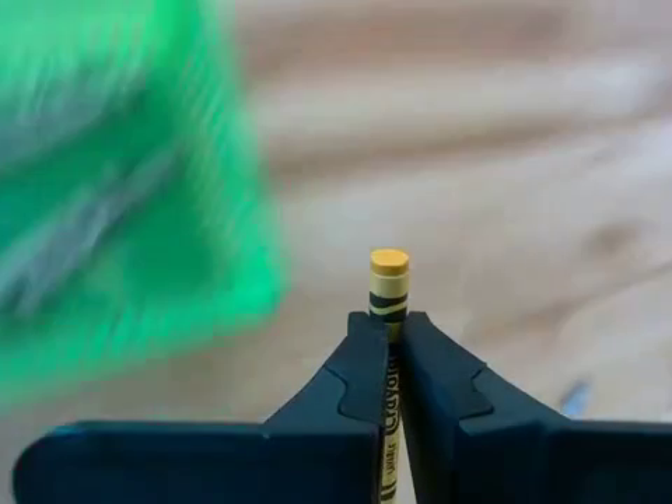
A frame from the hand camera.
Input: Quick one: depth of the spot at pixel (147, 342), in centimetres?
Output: 18.4
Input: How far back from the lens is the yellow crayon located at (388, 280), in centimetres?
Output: 9.8
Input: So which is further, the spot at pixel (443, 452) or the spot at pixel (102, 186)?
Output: spot at pixel (102, 186)
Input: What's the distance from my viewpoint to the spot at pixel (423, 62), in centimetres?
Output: 23.1
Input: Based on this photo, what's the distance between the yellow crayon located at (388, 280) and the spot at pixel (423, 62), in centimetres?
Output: 17.2
